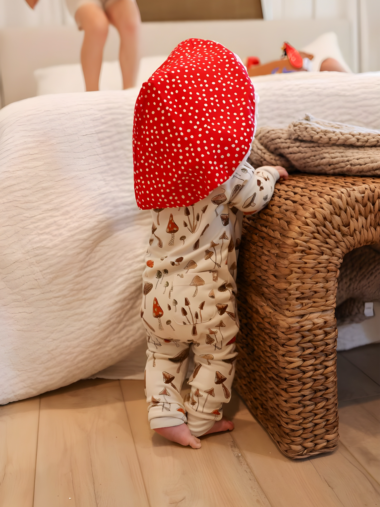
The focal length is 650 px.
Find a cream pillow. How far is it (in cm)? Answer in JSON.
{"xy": [76, 78], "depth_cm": 208.1}
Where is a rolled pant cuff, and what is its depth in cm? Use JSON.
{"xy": [165, 422], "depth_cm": 112.6}
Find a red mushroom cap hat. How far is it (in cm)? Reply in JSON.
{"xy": [191, 125], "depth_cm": 104.0}
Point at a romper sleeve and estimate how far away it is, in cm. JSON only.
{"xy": [252, 187], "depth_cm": 109.5}
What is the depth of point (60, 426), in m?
1.20
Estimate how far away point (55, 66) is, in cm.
214.6
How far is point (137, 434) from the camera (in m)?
1.18
